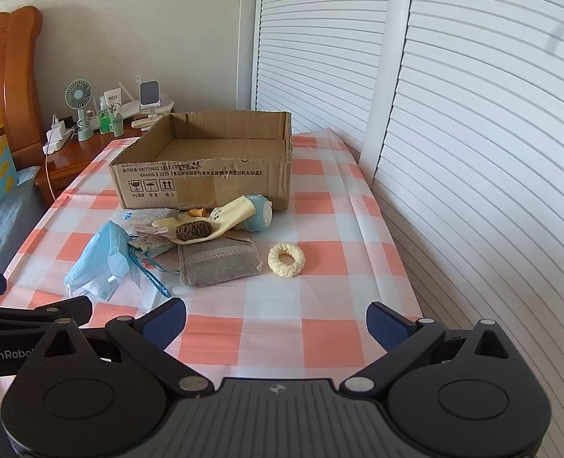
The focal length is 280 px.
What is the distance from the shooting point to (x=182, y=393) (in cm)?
5.0

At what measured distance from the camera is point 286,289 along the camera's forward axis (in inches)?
11.41

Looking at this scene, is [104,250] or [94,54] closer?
[104,250]

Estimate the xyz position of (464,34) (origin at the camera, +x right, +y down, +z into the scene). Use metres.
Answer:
(0.245, -0.262, 0.247)

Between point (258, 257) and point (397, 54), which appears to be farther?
point (397, 54)

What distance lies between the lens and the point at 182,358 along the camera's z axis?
0.718 feet

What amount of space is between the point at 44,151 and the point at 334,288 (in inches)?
38.44

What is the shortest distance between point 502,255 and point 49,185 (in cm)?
100.6

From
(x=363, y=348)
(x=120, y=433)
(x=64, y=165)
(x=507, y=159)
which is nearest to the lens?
(x=120, y=433)

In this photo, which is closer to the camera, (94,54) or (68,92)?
(68,92)

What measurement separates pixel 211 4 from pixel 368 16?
72.6 cm

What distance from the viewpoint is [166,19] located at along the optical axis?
774 millimetres

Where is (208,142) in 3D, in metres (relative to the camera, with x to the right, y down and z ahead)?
(-0.149, -0.177, 0.541)

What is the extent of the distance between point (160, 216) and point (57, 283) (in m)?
0.167

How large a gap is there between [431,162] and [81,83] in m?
0.989

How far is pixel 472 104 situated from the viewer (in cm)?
28.5

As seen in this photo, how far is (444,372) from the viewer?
0.179 ft

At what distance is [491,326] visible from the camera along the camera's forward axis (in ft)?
0.236

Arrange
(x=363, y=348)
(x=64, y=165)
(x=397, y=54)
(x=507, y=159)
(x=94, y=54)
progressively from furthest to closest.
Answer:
1. (x=94, y=54)
2. (x=64, y=165)
3. (x=397, y=54)
4. (x=507, y=159)
5. (x=363, y=348)

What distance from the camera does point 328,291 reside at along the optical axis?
0.290 m

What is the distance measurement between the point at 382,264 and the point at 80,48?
1.184 meters

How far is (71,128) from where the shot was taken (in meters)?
0.766

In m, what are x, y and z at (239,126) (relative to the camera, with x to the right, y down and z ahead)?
(-0.086, -0.211, 0.546)
